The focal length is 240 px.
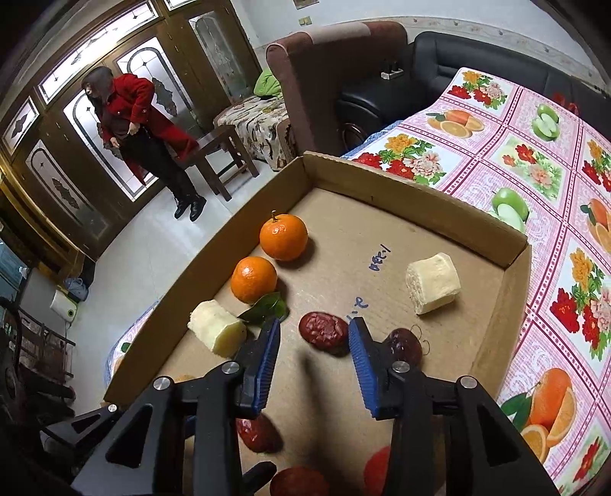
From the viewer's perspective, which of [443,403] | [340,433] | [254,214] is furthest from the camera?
[254,214]

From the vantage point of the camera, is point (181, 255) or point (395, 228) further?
point (181, 255)

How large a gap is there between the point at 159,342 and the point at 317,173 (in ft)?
0.678

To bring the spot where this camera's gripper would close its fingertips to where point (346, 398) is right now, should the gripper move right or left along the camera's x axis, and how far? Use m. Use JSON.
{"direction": "right", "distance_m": 0.020}

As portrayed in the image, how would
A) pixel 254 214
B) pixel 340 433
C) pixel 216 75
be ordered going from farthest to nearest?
1. pixel 216 75
2. pixel 254 214
3. pixel 340 433

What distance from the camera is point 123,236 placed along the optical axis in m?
2.114

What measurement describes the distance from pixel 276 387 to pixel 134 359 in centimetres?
12.6

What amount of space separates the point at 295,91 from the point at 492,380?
49.66 inches

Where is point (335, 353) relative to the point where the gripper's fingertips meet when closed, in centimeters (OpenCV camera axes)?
(1.4, 2.0, 1.1)

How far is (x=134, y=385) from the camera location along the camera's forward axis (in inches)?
5.68

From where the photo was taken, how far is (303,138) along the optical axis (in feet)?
4.069

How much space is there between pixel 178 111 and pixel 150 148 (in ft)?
4.355

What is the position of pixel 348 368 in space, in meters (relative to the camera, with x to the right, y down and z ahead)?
(0.022, 0.065, 0.133)

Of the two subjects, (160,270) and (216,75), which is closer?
(160,270)

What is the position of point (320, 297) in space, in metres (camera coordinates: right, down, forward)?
(0.006, 0.024, 0.164)

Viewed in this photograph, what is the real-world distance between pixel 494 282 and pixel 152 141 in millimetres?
1855

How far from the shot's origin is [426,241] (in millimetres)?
165

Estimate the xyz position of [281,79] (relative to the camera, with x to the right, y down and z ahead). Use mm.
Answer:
(-155, -931, 921)

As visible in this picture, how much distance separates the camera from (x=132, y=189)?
2146 mm

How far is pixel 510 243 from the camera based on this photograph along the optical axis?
0.389 ft

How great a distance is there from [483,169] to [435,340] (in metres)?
0.193

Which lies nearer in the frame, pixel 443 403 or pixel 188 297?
pixel 443 403

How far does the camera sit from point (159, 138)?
1.244 meters

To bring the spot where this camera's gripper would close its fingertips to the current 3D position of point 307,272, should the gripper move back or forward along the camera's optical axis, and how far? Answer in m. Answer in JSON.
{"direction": "forward", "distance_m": 0.048}

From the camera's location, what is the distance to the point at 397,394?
67 millimetres

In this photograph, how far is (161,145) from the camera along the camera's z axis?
1.286 m

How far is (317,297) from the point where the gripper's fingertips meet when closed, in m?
0.038
